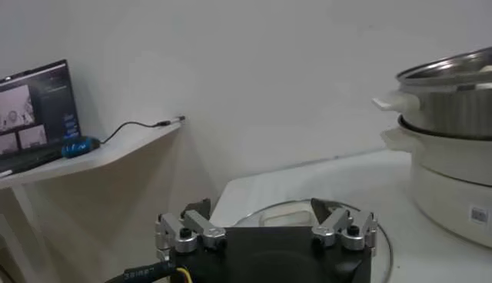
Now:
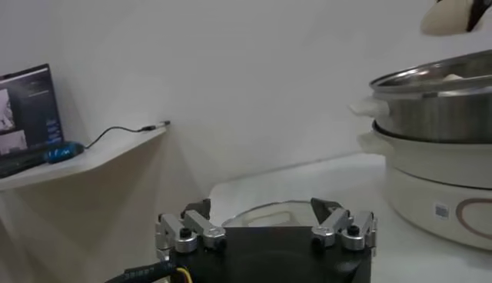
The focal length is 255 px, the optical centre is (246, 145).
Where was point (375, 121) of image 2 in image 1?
[402, 117]
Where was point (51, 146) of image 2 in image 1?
[68, 141]
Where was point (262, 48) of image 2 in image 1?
[279, 41]
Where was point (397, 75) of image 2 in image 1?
[427, 67]
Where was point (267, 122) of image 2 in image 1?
[283, 118]
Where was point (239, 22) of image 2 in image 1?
[255, 15]
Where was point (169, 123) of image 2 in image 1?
[184, 118]
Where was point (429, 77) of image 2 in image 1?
[463, 68]
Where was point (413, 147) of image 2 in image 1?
[447, 144]
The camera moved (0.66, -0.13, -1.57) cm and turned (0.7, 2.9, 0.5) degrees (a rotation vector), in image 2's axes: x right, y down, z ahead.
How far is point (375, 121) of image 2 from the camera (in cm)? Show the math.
Match in image 1: (402, 117)
Lens distortion: small
With the camera's turn undone = (402, 117) rotated by (-0.7, -2.9, -0.5) degrees = (384, 120)
Disparity in x = 384 - 375 = 9 px, too small to triangulate
Estimated depth ≈ 43.2 cm
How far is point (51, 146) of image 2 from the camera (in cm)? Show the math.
Match in image 1: (68, 141)
Lens distortion: small
With the camera's turn undone = (68, 141) rotated by (-0.7, -2.9, -0.5) degrees = (48, 146)
Disparity in x = 48 - 51 = -3 px, too small to triangulate
Estimated depth ≈ 73.3 cm
